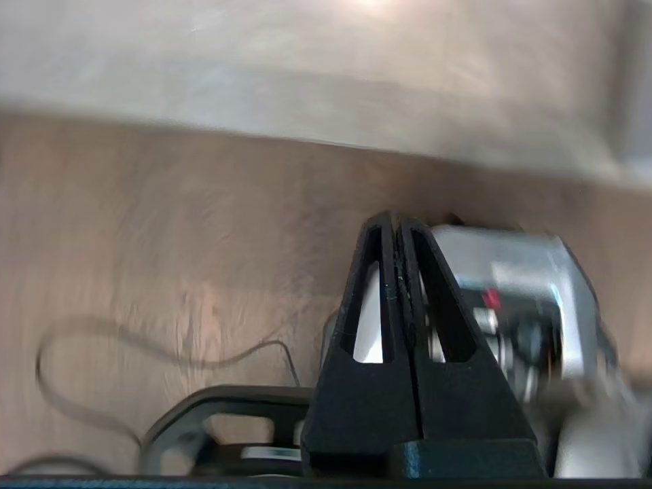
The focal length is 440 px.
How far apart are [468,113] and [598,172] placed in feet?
1.160

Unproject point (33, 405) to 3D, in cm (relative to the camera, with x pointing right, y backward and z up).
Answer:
(-73.2, -114.9, -40.6)

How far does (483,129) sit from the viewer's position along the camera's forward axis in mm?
982

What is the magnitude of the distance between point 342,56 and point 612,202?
738mm

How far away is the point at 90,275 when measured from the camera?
3.497 ft

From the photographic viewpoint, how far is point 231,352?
1.116 meters

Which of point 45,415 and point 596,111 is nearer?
point 596,111

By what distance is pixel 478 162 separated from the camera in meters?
1.011

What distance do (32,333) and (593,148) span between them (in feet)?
4.625

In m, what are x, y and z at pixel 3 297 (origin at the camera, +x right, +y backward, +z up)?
(-0.751, -1.074, -0.125)

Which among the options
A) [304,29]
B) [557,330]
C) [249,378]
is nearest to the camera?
[557,330]

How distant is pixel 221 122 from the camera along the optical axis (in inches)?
38.82

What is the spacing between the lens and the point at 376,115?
976 mm

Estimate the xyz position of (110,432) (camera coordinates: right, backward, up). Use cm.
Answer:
(-55.5, -116.8, -48.6)

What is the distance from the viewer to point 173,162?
39.64 inches

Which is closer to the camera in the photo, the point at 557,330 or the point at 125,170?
the point at 557,330

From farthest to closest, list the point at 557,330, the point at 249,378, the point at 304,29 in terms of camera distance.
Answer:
the point at 249,378 → the point at 304,29 → the point at 557,330

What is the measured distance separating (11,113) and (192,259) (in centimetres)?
48.0

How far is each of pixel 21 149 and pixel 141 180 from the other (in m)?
0.253

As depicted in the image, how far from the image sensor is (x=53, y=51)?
0.954m

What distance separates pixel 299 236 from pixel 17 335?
2.355 ft

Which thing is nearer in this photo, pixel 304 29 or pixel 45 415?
pixel 304 29

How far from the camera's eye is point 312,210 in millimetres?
1033
